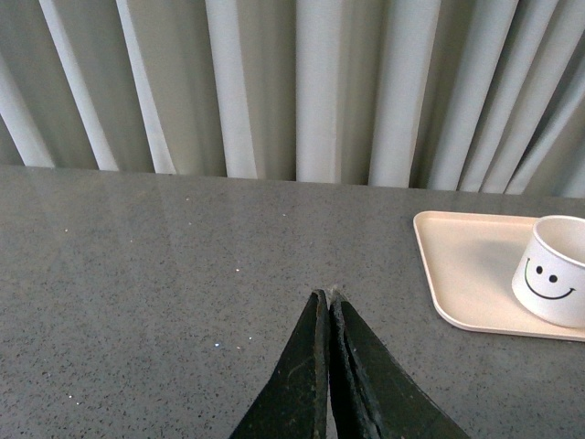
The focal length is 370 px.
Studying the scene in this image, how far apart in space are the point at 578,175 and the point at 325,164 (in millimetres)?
414

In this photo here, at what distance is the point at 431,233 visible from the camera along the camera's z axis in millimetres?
519

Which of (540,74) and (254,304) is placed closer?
(254,304)

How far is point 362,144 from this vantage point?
2.071ft

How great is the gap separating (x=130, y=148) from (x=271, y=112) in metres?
0.28

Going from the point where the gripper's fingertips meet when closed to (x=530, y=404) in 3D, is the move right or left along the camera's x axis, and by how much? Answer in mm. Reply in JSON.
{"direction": "right", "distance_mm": 195}

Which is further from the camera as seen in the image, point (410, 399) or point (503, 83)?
point (503, 83)

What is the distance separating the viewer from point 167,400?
309 mm

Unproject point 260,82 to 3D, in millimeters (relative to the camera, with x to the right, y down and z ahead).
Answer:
(-49, -222, 567)

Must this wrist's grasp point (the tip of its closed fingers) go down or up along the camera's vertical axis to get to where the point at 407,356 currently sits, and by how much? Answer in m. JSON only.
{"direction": "down", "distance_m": 0.104}

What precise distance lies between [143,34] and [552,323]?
24.64 inches

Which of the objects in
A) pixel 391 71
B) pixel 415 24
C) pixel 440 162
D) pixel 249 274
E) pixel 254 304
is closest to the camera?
pixel 254 304

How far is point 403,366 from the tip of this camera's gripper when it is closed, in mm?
277

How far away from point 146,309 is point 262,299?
12.7cm

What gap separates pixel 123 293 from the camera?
0.42m

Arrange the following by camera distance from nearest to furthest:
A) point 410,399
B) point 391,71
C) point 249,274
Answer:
point 410,399 < point 249,274 < point 391,71

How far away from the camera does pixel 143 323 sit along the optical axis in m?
0.38

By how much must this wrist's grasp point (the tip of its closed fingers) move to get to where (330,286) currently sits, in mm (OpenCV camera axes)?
(36, 50, 324)

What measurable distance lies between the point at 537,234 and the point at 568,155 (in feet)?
1.06

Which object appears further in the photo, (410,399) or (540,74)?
(540,74)

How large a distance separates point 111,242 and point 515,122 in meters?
0.61

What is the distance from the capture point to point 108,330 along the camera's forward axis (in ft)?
1.22

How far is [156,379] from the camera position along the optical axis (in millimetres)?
326

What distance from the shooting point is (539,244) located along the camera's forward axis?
1.188 feet

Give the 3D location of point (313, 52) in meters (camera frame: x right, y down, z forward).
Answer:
(0.030, -0.245, 0.516)

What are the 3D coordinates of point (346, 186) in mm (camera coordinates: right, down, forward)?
(97, -69, 645)

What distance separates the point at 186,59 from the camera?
0.58m
